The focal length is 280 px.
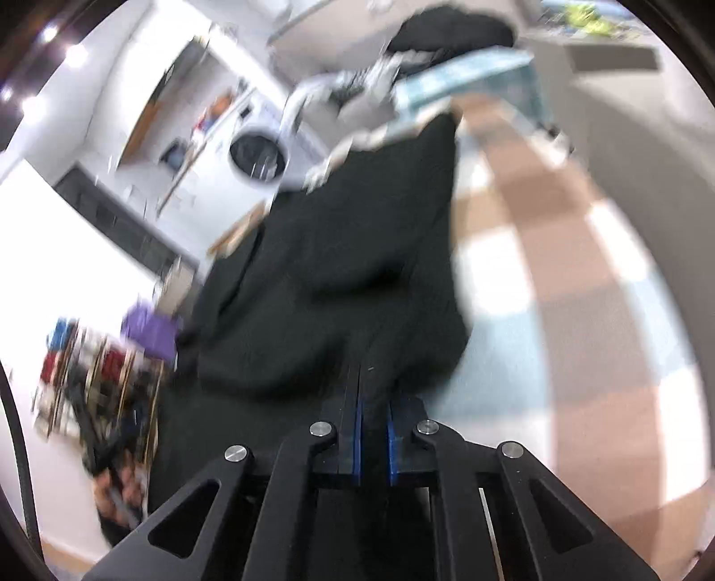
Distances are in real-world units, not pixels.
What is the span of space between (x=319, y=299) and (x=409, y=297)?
79mm

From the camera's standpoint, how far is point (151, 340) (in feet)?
3.846

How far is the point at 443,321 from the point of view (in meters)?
0.144

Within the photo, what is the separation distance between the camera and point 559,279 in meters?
0.128

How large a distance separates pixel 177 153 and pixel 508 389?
8.886 ft

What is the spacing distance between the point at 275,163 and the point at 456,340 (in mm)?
2099

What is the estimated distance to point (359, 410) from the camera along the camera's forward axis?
87 mm

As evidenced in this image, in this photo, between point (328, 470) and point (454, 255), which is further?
point (454, 255)

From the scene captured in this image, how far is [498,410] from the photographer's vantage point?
11.6 cm

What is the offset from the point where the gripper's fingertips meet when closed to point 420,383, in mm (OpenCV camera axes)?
(25, 3, 13)

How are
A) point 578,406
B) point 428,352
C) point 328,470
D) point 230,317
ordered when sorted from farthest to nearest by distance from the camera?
point 230,317 > point 428,352 > point 578,406 > point 328,470

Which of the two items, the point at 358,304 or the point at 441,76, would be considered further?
the point at 441,76

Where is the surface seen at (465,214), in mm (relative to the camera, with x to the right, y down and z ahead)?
(72, -73, 195)

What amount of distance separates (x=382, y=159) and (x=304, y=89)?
1.558m

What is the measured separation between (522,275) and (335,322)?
4.80 inches

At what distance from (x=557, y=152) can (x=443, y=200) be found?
11.8 centimetres

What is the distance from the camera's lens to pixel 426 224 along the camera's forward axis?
195mm

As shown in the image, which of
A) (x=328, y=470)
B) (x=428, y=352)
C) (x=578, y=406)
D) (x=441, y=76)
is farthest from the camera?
(x=441, y=76)

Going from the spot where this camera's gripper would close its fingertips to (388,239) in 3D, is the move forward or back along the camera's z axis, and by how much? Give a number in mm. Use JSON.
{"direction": "forward", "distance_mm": 67}

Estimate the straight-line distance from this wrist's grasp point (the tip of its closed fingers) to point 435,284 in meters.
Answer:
0.071

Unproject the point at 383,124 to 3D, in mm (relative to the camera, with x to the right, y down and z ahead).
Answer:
(69, -1093, 1374)

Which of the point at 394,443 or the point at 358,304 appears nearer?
the point at 394,443

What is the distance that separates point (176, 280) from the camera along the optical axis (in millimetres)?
1283

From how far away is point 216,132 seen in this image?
1509 mm

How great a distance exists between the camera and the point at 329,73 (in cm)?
143.7

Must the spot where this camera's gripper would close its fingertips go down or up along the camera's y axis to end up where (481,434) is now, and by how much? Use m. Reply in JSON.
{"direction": "down", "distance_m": 0.024}

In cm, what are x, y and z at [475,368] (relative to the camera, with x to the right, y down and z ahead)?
(5.4, 3.1, 13.4)
